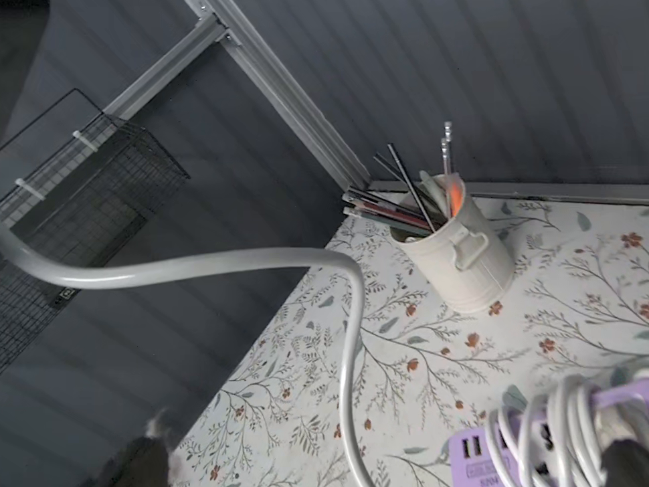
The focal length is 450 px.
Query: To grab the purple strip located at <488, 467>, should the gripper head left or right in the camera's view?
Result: right
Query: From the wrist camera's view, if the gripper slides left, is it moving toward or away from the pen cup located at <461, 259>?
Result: away from
